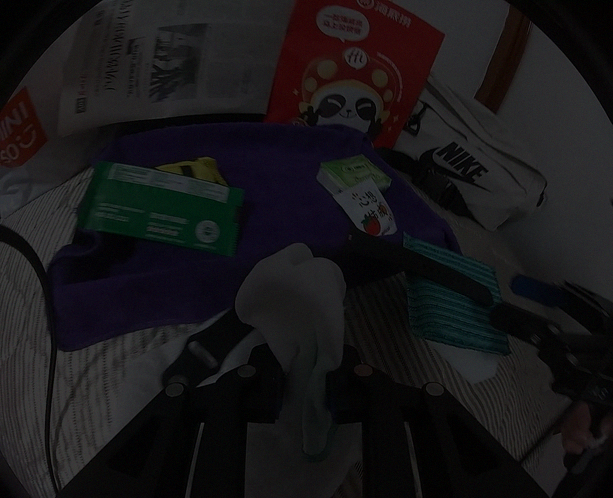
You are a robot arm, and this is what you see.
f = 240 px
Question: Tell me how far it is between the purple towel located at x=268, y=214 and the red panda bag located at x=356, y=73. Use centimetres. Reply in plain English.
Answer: Straight-line distance, the purple towel located at x=268, y=214 to the red panda bag located at x=356, y=73: 24.5 cm.

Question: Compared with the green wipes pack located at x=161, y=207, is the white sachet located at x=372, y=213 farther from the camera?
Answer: Yes

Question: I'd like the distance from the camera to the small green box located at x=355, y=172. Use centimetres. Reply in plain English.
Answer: The estimated depth of the small green box located at x=355, y=172 from the camera is 23.3 cm.

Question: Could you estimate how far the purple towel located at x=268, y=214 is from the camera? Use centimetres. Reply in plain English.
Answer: As far as I can tell, the purple towel located at x=268, y=214 is 20.3 cm from the camera.

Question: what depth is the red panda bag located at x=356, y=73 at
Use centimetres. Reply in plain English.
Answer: Looking through the camera, the red panda bag located at x=356, y=73 is about 23.6 cm away.

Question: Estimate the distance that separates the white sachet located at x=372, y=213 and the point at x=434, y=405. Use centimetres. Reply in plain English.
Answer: Taking depth into account, the white sachet located at x=372, y=213 and the point at x=434, y=405 are 18.9 cm apart.

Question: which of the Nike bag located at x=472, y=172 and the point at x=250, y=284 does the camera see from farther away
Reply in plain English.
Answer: Between the Nike bag located at x=472, y=172 and the point at x=250, y=284, the object deeper in the scene is the Nike bag located at x=472, y=172.

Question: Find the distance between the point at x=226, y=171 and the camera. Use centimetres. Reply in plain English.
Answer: The point at x=226, y=171 lies at roughly 22.5 cm from the camera.

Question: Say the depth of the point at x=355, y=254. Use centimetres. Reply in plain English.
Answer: As far as I can tell, the point at x=355, y=254 is 15.3 cm from the camera.

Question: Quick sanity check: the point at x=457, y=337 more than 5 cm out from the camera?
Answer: Yes

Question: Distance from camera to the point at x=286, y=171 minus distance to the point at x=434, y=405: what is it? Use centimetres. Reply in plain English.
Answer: The point at x=286, y=171 sits deeper in the scene than the point at x=434, y=405, by 19.4 cm.

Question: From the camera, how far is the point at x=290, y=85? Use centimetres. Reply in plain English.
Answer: In this image, the depth of the point at x=290, y=85 is roughly 23.9 cm.

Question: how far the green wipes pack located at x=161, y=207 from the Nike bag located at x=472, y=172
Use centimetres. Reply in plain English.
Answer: Between the green wipes pack located at x=161, y=207 and the Nike bag located at x=472, y=172, the distance is 43.3 cm.

